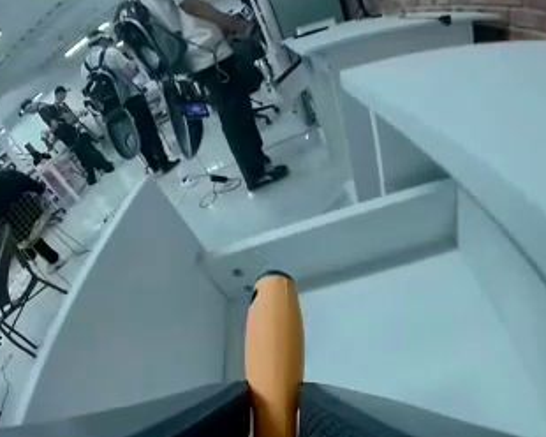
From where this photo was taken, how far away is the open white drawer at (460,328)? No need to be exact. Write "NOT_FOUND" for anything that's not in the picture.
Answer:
20 centimeters
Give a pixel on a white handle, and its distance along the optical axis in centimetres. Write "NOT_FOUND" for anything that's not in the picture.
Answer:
NOT_FOUND
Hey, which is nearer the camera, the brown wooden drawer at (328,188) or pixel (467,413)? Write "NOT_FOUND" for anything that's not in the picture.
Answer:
NOT_FOUND
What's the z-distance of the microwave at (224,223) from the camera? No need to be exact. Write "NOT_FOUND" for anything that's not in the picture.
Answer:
NOT_FOUND
